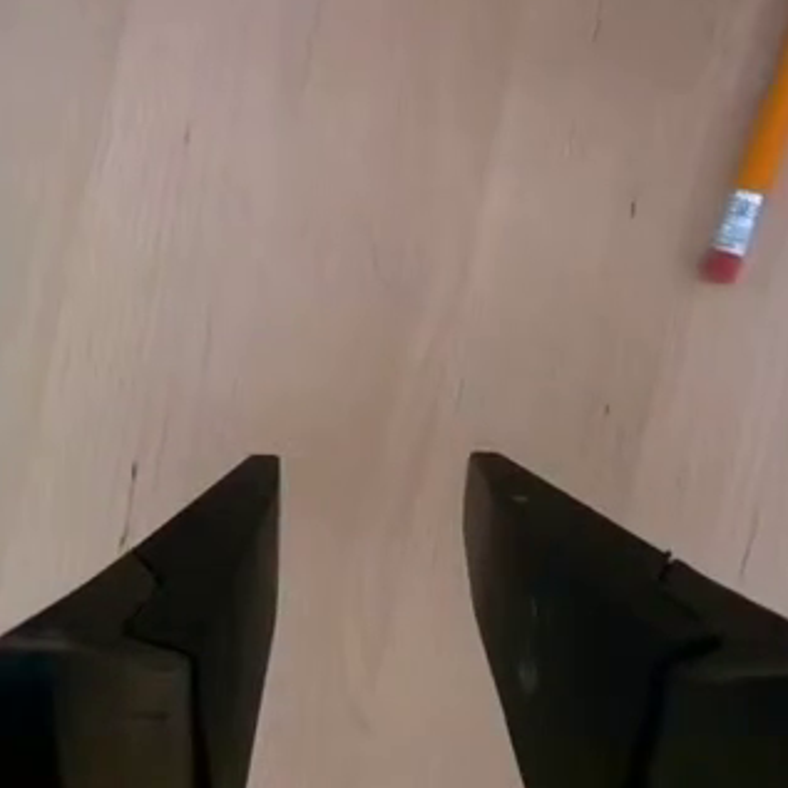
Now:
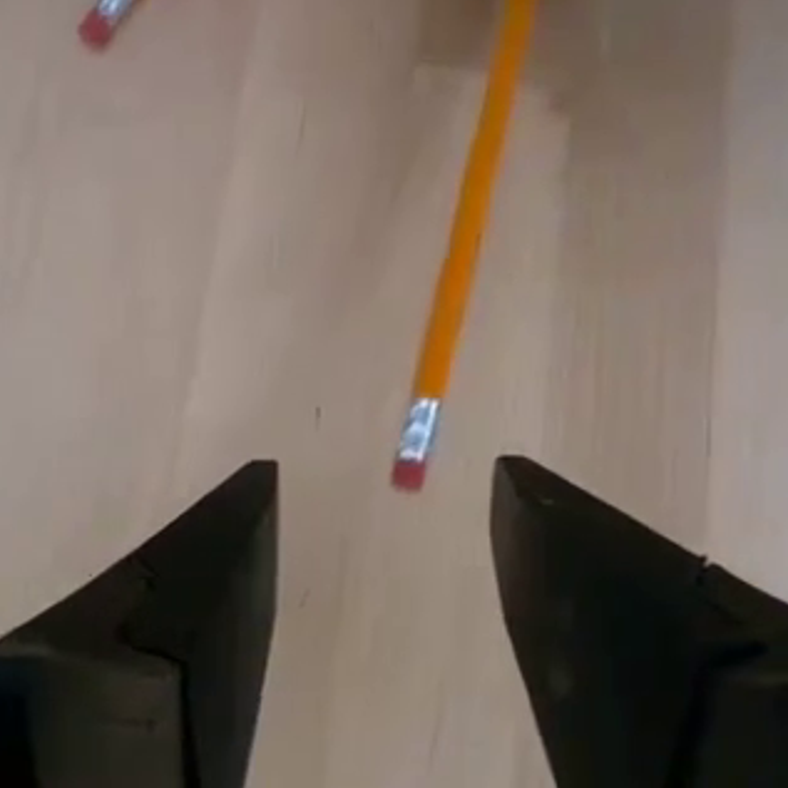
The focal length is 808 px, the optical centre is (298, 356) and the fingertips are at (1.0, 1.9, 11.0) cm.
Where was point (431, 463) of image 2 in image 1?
[747, 262]
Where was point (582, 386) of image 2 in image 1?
out of view
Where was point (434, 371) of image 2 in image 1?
[763, 159]
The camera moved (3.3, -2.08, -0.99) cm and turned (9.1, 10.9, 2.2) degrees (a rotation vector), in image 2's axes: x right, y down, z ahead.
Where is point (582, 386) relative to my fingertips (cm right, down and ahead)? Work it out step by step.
In image 1: out of view, so can't triangulate
Depth by eye ≈ 21.8 cm
Right of the camera = (x − centre x) × depth ÷ focal length = (582 − 298) × 21.8 ÷ 808 = 7.7 cm
Down from the camera = (y − centre y) × depth ÷ focal length = (386 − 356) × 21.8 ÷ 808 = 0.8 cm
Offset = (right, down, depth) − fingertips = (7.7, 0.8, 21.8) − (1.0, 1.9, 11.0) = (6.7, -1.1, 10.8) cm
If I closed now, would that point be between the fingertips? no
